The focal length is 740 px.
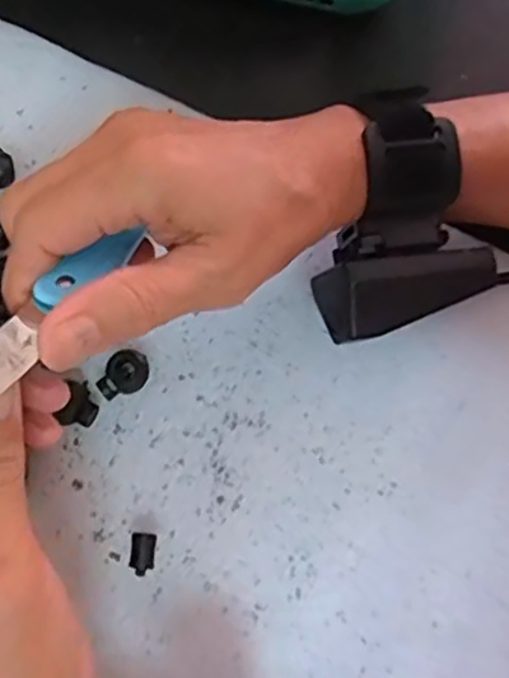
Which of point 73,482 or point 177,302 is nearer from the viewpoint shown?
point 177,302

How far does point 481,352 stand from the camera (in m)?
0.323

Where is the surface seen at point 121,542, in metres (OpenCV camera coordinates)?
(-0.053, 0.076, 0.316)

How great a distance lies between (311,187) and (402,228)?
5.2cm

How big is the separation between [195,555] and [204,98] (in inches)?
9.71

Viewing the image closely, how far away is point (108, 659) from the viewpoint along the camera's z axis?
0.310m

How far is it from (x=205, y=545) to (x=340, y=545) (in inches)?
2.06

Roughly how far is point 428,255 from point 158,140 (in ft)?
0.391

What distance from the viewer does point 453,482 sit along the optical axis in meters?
0.319

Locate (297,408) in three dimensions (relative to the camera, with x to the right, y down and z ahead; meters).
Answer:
(0.017, 0.026, 0.323)

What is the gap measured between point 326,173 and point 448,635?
176 millimetres

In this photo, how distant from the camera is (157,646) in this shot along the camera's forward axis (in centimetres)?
31.0

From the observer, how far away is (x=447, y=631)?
1.013ft

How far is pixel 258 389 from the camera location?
0.326 metres

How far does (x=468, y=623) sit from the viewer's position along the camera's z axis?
1.015ft

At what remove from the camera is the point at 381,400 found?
32.4cm

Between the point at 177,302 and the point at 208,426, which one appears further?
the point at 208,426

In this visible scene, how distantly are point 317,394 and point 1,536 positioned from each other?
14.1cm

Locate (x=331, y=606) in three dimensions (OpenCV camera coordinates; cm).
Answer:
(2.8, 9.5, 31.1)

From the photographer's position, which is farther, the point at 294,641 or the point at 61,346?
the point at 294,641

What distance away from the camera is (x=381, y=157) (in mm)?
262
